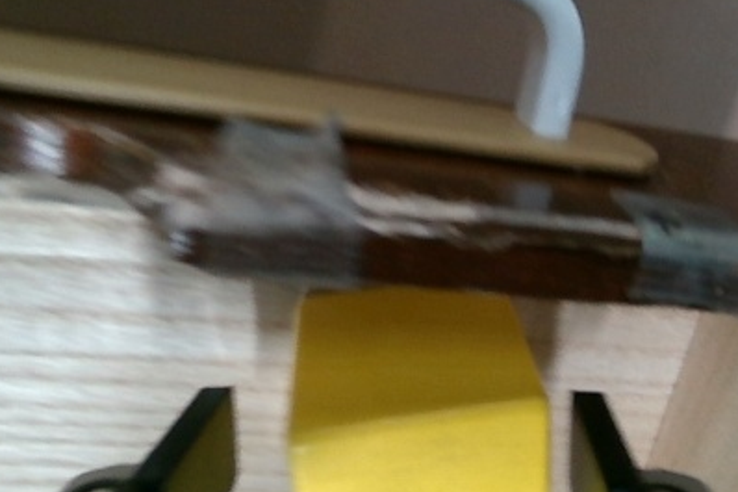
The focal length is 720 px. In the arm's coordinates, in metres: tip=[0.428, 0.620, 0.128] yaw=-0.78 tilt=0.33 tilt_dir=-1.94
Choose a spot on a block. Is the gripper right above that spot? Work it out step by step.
Block: at (414, 446)
Going straight down, the gripper lands at: (407, 422)
Gap right in the image ≈ 0.000 m
Gap up in the image ≈ 0.014 m (measured in the arm's xy plane; from this camera angle, the point appears below the landing spot)
Image right, in the arm's axes = (cos(yaw), sin(yaw)) = (cos(-0.78), sin(-0.78)) = (0.711, -0.703)
Image up, in the arm's axes = (-sin(yaw), cos(yaw)) = (0.703, 0.711)
Move = gap right × image right + gap up × image up = 0.000 × (0.711, -0.703) + 0.014 × (0.703, 0.711) = (0.010, 0.010) m
Target = tip + move = (0.428, 0.620) + (0.010, 0.010) = (0.438, 0.630) m
Length of the move = √(0.010² + 0.010²) = 0.014 m
Lined up (within 0.02 m)? 0.014 < 0.02, so yes
